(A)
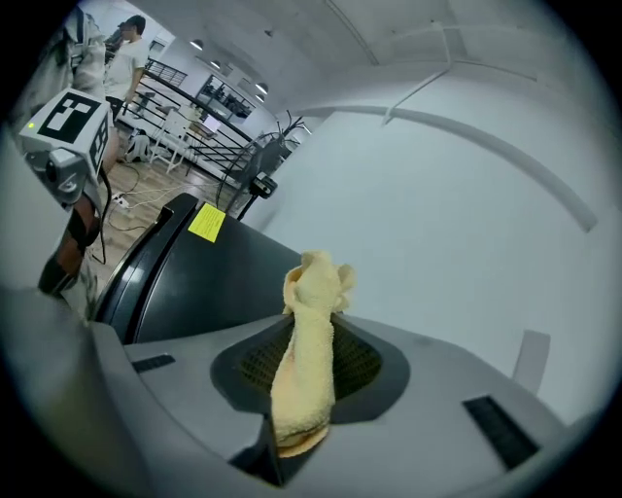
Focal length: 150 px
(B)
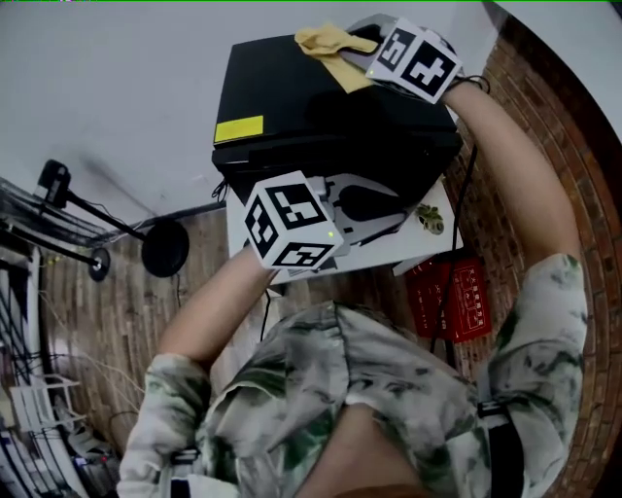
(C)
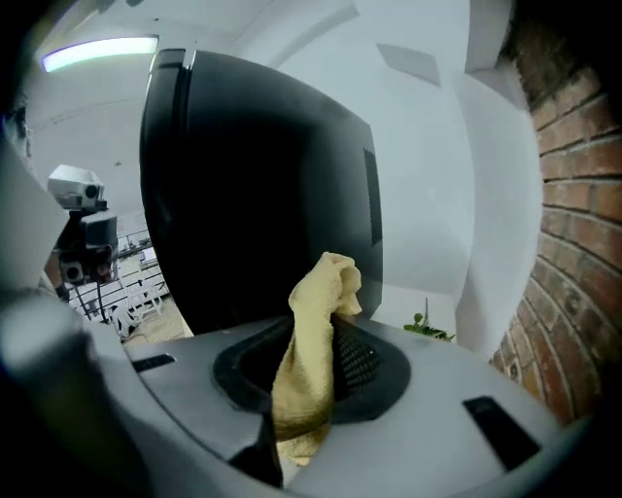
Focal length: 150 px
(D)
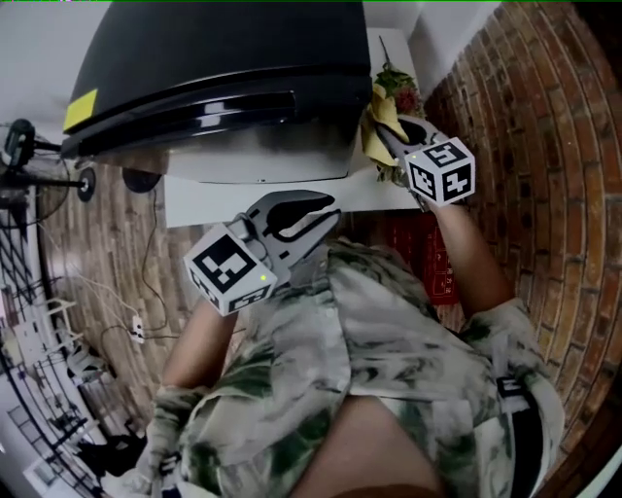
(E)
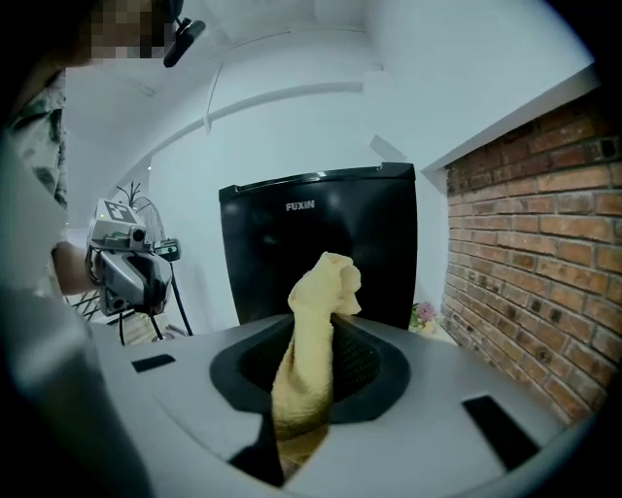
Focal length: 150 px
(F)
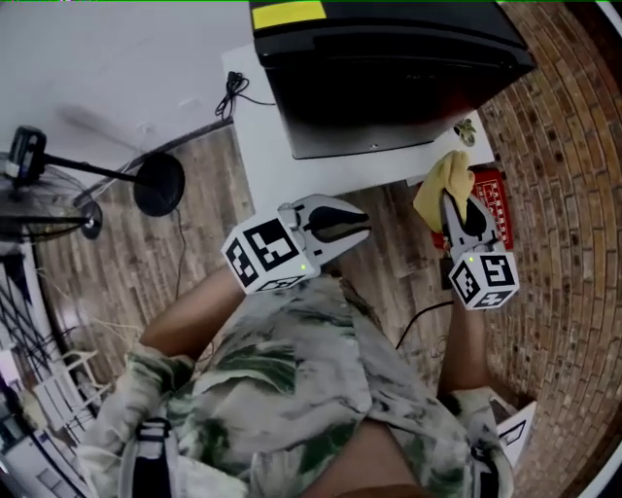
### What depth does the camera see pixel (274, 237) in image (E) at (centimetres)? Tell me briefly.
Maybe 27.0 cm.

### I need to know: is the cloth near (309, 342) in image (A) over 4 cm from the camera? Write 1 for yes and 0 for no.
1

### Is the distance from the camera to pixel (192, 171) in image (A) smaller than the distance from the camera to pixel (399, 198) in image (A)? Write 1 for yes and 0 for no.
0

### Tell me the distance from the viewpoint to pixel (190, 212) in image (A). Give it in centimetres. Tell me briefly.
Somewhere near 19.2 cm.

